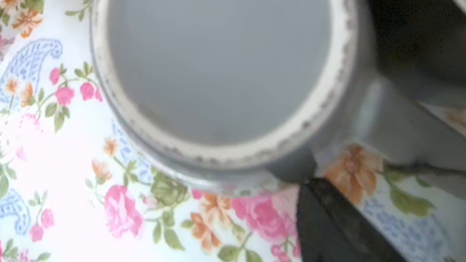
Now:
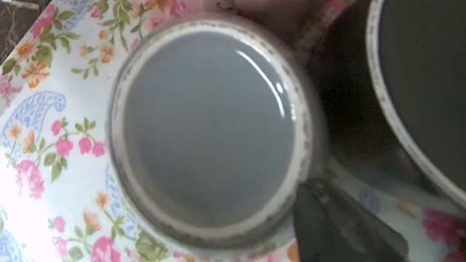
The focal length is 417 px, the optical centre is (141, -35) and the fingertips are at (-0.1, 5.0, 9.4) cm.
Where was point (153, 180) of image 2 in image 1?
[154, 98]
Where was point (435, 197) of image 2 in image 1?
out of view
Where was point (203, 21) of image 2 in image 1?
out of view
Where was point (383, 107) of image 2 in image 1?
out of view
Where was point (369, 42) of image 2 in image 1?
out of view
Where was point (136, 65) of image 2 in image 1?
out of view
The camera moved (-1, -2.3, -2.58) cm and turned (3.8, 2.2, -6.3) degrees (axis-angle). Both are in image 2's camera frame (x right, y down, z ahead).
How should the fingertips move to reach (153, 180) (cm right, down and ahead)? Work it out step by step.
Match in image 1: (154, 98)
Lens distortion: small, but non-square pixels can throw off triangulation
Depth ≈ 11.1 cm
Right of the camera ≈ 0.3 cm
Down from the camera ≈ 5.4 cm
Offset = (right, down, depth) − fingertips = (0.3, 5.4, 11.1) − (-0.1, 5.0, 9.4) = (0.4, 0.4, 1.7) cm
If I closed now, would that point be between the fingertips? maybe
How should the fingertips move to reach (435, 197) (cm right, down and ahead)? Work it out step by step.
Match in image 1: out of view, so can't triangulate
Depth ≈ 10.8 cm
Right of the camera ≈ 7.6 cm
Down from the camera ≈ 5.7 cm
Offset = (right, down, depth) − fingertips = (7.6, 5.7, 10.8) − (-0.1, 5.0, 9.4) = (7.7, 0.7, 1.4) cm
If I closed now, would that point be between the fingertips? no
